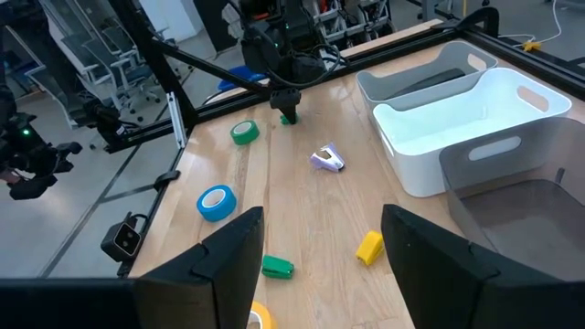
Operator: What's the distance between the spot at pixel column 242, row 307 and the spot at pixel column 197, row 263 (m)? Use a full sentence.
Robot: In the real scene, the spot at pixel column 242, row 307 and the spot at pixel column 197, row 263 are separated by 0.023 m, point to point.
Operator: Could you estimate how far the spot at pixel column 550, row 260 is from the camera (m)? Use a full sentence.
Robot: The camera depth at the spot at pixel column 550, row 260 is 0.279 m.
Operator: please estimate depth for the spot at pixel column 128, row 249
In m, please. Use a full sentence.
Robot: In camera coordinates, the spot at pixel column 128, row 249 has a depth of 0.465 m.
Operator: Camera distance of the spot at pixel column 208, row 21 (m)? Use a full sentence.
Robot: In camera coordinates, the spot at pixel column 208, row 21 has a depth of 4.396 m.
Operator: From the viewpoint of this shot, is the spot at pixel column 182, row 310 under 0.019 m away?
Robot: no
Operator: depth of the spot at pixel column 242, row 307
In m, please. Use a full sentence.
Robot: The spot at pixel column 242, row 307 sits 0.077 m from the camera.
